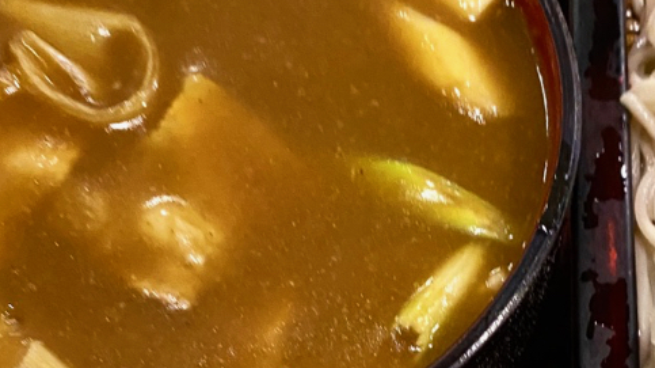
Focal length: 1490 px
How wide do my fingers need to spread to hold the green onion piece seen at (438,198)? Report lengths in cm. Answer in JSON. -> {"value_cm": 1.0}
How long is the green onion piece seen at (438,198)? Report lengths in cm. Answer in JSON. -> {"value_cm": 3.7}
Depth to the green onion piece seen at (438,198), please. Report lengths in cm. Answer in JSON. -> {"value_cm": 33.9}
